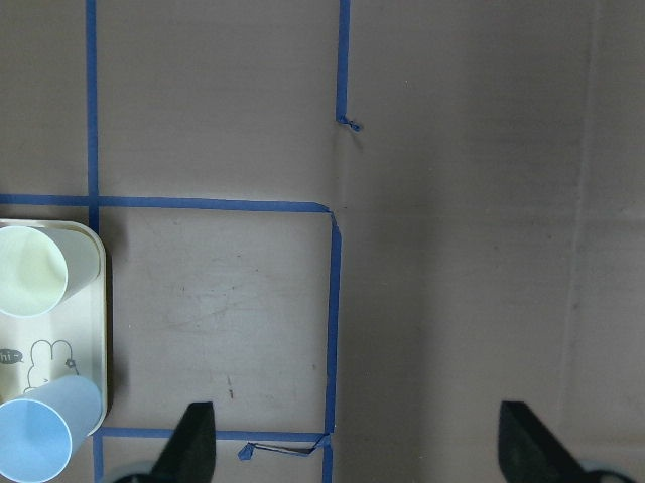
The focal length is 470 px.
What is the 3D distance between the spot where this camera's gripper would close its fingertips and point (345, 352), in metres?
0.32

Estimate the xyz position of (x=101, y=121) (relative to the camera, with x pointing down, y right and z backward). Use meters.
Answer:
(-0.119, -0.217, -0.452)

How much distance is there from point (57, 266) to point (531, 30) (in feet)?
1.69

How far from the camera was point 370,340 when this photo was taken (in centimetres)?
47.5

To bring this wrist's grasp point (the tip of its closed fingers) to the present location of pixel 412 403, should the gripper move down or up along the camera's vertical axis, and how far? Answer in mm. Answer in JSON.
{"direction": "down", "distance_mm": 107}

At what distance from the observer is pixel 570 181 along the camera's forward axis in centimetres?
45.9

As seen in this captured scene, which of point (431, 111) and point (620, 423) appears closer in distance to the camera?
point (431, 111)

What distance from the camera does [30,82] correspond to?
0.45 metres

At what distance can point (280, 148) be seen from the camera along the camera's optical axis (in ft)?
1.49

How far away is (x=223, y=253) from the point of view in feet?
1.53

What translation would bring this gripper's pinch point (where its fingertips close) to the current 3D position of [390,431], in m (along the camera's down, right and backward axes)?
(0.138, 0.056, -0.325)

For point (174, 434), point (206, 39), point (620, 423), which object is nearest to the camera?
point (174, 434)

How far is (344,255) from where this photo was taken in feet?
1.53

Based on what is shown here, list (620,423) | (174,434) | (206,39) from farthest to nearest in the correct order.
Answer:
(620,423)
(206,39)
(174,434)

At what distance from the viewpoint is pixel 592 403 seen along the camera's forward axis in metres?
0.48

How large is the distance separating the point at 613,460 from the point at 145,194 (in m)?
0.56

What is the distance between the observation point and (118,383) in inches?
18.93

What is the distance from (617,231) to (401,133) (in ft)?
0.78

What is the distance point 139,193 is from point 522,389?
435 mm

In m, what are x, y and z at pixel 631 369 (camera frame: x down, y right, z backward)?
(0.130, 0.316, -0.480)

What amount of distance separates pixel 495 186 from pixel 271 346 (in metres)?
0.28

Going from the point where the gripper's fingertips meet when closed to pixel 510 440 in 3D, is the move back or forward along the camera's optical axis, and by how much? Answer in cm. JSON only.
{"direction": "back", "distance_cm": 2.3}

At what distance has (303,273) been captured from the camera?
0.47m

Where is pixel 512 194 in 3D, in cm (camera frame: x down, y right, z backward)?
(-4.8, 18.4, -46.0)

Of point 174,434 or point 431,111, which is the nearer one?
point 174,434

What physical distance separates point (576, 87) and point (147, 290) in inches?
18.35

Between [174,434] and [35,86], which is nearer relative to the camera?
[174,434]
